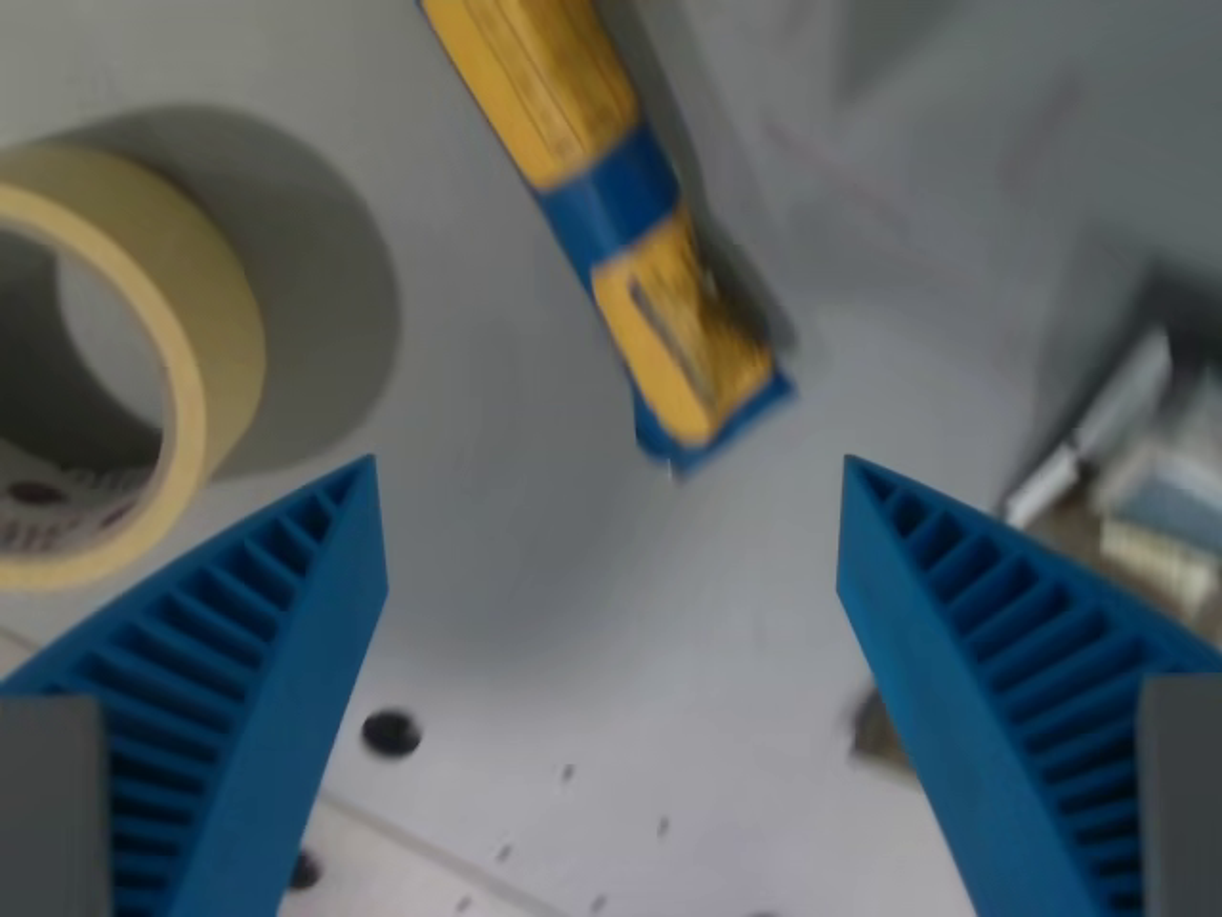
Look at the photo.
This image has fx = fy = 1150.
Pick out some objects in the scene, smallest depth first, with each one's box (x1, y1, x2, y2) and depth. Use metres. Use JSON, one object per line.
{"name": "yellow and blue tool", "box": [420, 0, 792, 472], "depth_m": 0.247}
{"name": "masking tape roll", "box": [0, 143, 265, 590], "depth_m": 0.261}

